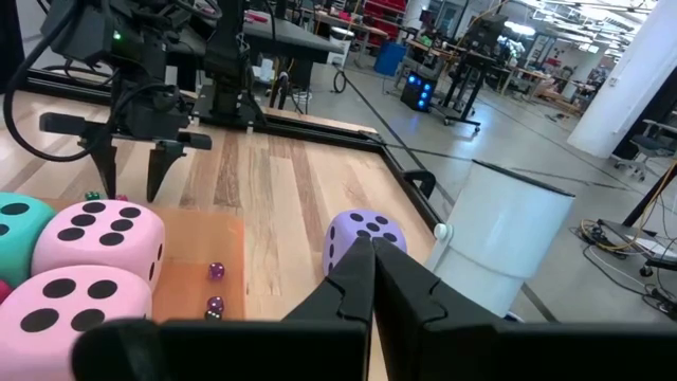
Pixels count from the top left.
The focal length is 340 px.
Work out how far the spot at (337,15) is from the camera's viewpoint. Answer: That's 4722 mm.
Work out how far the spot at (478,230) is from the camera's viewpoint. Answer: That's 347 mm.
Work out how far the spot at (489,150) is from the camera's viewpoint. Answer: That's 4097 mm.
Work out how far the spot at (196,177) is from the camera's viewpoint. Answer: That's 537 mm.
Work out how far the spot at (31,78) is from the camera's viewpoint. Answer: That's 627 mm.
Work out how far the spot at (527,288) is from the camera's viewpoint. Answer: That's 1988 mm.
